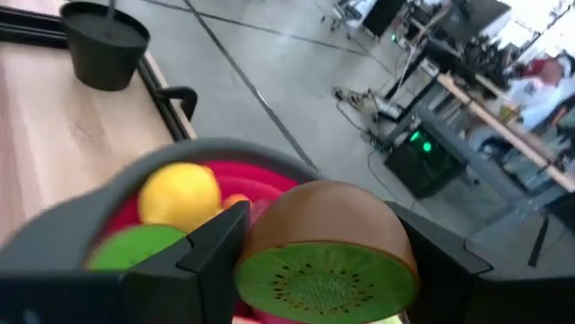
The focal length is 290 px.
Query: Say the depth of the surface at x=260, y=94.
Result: approximately 250 cm
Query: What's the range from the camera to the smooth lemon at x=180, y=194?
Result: approximately 16 cm
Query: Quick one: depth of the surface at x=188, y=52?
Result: approximately 243 cm
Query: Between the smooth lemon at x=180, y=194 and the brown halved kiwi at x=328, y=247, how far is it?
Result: approximately 11 cm
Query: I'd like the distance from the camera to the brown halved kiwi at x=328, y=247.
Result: approximately 7 cm
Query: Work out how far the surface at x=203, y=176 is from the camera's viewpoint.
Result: approximately 17 cm
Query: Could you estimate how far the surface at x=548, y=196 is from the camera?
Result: approximately 228 cm
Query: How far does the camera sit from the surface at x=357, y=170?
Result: approximately 244 cm
